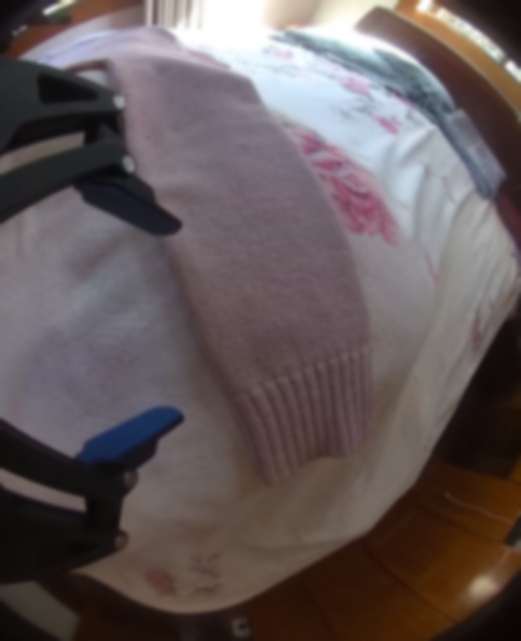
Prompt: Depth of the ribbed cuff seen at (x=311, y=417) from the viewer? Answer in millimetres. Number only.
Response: 134

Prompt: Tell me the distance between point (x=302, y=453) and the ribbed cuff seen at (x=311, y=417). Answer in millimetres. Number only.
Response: 27

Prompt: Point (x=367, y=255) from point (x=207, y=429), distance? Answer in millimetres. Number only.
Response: 150

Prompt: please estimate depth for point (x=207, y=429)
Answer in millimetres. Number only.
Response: 131

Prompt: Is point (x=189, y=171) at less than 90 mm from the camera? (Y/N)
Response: N

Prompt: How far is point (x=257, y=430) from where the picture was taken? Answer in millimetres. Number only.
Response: 129

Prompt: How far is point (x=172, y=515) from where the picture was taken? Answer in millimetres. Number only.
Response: 125

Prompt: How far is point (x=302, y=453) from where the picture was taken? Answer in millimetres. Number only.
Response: 135

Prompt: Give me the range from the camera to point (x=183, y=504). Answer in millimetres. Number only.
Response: 127

